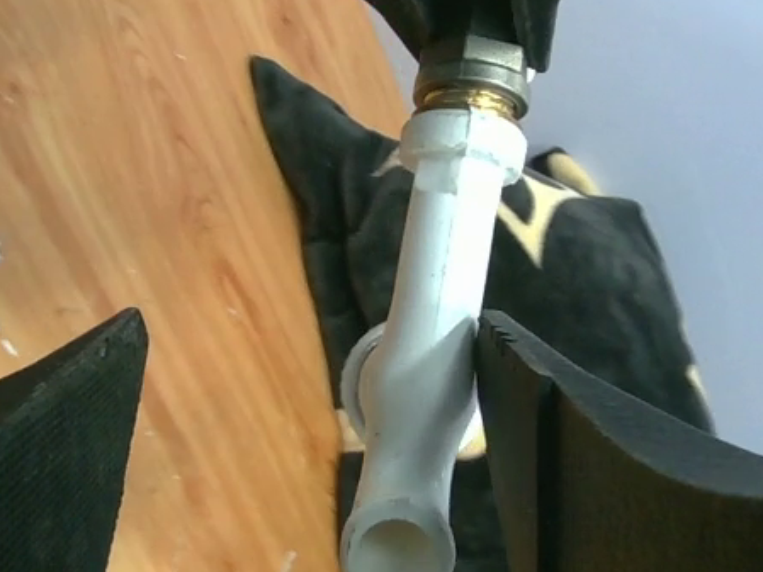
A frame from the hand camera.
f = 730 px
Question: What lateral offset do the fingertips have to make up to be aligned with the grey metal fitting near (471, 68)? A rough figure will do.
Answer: The left/right displacement of the grey metal fitting near (471, 68) relative to the tool tip is 3cm to the right.

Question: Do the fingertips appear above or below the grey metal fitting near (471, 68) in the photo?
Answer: In the photo, the fingertips are below the grey metal fitting near (471, 68).

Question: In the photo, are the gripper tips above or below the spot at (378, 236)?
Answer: In the photo, the gripper tips are below the spot at (378, 236).

